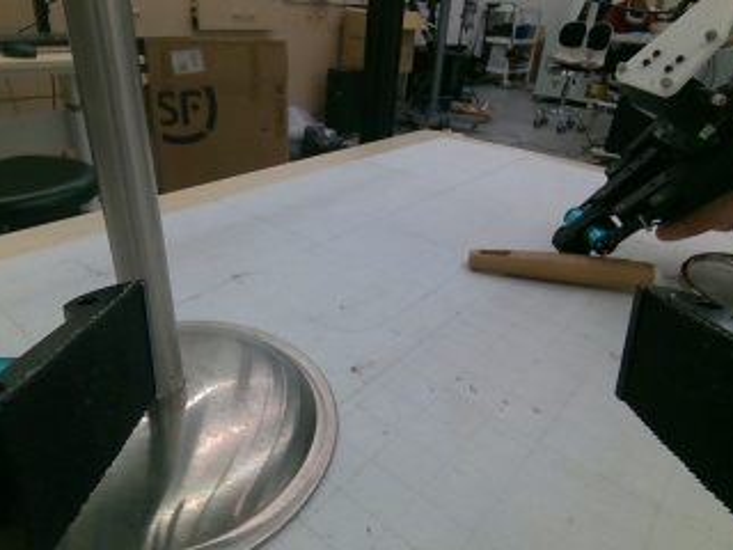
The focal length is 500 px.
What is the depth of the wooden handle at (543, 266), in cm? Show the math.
Actual size ≈ 12.6 cm
Opposite edges: (468, 259), (653, 277)
Size in the image = √((653 − 468)² + (277 − 259)²) = 186 px
Depth = focal length × actual size / size in the image = 500 × 12.6 / 186 = 33.9 cm
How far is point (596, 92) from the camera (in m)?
3.379
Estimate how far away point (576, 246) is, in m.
0.372
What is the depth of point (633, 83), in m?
0.306
